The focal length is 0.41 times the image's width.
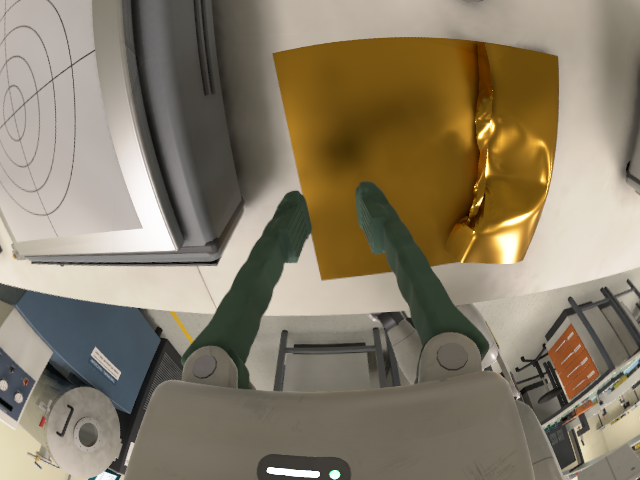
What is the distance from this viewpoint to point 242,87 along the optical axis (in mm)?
172

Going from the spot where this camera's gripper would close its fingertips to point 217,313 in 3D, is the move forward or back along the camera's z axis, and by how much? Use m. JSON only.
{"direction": "back", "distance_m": 0.078}

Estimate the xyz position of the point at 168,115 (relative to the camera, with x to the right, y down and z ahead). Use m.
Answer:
(-0.079, -0.065, 0.111)

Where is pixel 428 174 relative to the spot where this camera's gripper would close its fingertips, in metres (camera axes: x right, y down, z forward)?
(0.084, -0.035, 0.034)

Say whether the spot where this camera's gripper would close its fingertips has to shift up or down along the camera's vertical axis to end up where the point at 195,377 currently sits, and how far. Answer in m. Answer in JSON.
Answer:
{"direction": "down", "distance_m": 0.065}

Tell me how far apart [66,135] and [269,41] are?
5.98 inches

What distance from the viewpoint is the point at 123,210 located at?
129 millimetres

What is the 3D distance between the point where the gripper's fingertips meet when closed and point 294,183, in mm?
59

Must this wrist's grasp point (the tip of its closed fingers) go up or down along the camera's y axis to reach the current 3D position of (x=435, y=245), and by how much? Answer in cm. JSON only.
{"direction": "down", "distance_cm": 2.6}

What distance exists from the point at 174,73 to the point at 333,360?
181.8 centimetres

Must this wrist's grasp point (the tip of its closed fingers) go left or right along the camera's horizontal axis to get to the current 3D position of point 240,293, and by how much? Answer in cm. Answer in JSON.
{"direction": "left", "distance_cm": 4.2}

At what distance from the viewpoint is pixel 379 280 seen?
0.915ft

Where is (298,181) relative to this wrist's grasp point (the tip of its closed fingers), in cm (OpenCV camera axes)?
(-2.6, -2.8, 4.2)

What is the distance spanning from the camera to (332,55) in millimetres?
158

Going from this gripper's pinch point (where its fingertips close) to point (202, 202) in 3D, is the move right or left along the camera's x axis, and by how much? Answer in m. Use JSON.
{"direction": "left", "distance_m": 0.078}

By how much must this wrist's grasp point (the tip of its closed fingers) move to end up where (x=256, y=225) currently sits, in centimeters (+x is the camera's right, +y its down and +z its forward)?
(-6.8, 0.7, 6.7)

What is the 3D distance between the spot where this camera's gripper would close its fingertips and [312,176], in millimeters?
52

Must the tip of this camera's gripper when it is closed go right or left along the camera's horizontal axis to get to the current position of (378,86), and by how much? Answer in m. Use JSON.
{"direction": "right", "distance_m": 0.035}

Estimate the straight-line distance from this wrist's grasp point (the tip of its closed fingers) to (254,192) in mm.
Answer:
84

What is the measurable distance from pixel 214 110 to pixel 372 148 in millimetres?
122
